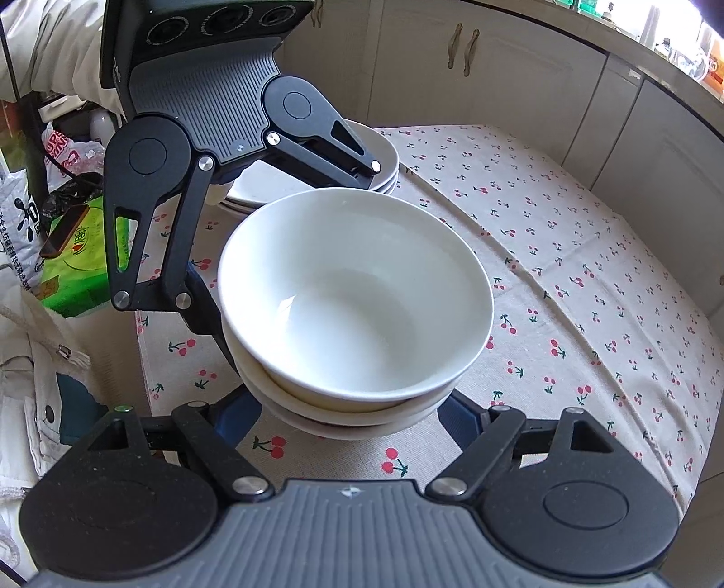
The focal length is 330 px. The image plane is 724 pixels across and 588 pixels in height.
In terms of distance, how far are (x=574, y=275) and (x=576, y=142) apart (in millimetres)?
485

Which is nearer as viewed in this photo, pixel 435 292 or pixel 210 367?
pixel 435 292

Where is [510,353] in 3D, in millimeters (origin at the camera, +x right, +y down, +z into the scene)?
(112, 31, 217)

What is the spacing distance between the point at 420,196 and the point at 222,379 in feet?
0.826

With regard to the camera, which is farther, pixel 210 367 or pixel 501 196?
pixel 501 196

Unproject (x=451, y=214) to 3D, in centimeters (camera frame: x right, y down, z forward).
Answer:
(9.7, -9.2, 30.8)

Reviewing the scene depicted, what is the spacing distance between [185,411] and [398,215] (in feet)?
0.395

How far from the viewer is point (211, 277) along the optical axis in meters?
0.233

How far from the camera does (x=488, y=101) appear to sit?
68.0 cm

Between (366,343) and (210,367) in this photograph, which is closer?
(366,343)

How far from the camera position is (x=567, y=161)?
0.576m

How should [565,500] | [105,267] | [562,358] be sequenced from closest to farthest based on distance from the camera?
[565,500] → [562,358] → [105,267]

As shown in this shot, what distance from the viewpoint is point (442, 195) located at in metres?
0.315

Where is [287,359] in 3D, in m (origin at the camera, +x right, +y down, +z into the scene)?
(-0.027, 0.021, 0.137)

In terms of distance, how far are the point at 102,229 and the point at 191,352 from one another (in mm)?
597

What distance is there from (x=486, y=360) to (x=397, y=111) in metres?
1.040

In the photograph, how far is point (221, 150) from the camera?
0.137 m

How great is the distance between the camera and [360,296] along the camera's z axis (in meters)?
0.158

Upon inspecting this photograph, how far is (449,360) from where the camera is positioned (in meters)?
0.119

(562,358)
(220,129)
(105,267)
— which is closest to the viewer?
(220,129)

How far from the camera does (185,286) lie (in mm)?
131

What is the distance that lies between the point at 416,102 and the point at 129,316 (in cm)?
97.6

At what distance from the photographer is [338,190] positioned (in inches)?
5.77
